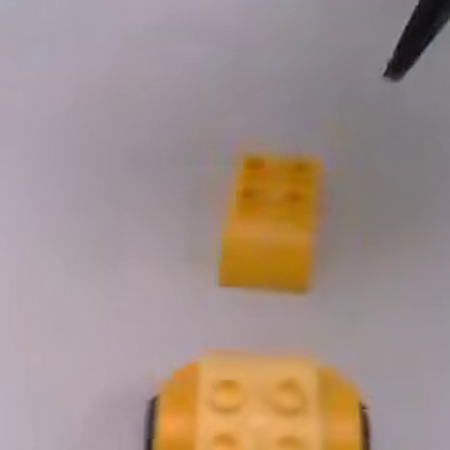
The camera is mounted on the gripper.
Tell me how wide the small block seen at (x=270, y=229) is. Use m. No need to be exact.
0.03 m

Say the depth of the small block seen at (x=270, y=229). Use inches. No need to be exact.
10 in

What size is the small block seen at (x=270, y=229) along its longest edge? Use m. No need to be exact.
0.05 m

